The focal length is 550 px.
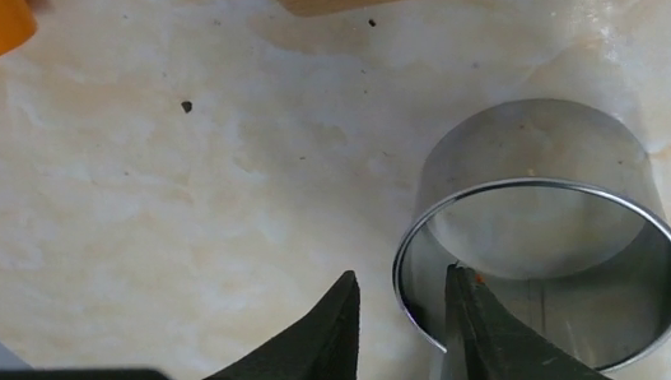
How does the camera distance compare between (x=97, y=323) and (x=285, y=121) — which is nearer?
(x=285, y=121)

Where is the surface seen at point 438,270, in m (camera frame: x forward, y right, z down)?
(0.156, 0.030, 0.023)

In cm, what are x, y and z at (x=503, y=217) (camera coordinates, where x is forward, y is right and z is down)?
(15.7, 5.0, 0.8)

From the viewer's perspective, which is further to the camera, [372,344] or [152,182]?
[372,344]

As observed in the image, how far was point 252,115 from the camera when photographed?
0.519ft

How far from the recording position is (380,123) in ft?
0.49

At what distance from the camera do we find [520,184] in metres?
0.11

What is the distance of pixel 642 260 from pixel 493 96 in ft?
0.20

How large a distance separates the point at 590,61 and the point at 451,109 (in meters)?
0.04

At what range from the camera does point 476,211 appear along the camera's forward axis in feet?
0.52

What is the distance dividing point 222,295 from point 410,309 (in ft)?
0.32

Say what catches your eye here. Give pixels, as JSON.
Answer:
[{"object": "shiny steel ring cutter", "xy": [543, 179]}]

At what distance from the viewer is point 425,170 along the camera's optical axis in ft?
0.49

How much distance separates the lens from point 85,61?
161 millimetres

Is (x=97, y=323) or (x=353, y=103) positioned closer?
(x=353, y=103)

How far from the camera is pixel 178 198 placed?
0.609 feet

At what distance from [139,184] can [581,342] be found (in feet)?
0.47

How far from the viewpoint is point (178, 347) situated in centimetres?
24.4
